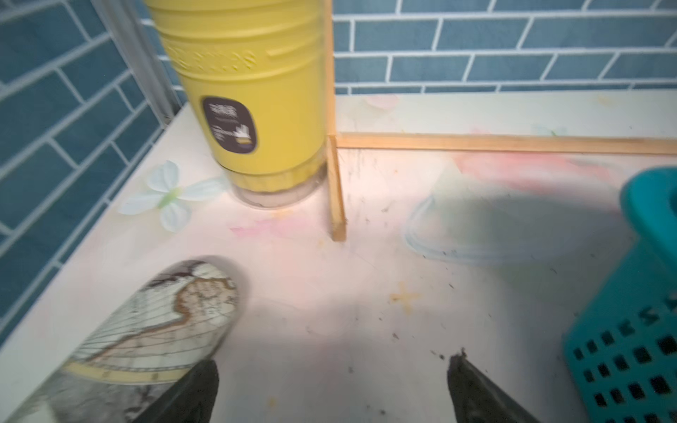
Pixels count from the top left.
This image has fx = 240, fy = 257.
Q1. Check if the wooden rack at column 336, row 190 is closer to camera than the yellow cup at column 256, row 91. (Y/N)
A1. N

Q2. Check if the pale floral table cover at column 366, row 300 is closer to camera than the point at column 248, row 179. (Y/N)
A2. Y

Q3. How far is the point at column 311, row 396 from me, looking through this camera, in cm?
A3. 6.8 cm or so.

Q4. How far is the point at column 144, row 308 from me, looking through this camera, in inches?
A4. It's about 5.7 in away.

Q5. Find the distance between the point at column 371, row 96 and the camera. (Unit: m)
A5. It's 0.364 m away.

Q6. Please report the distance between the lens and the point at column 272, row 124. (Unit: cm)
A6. Estimated at 16.3 cm.

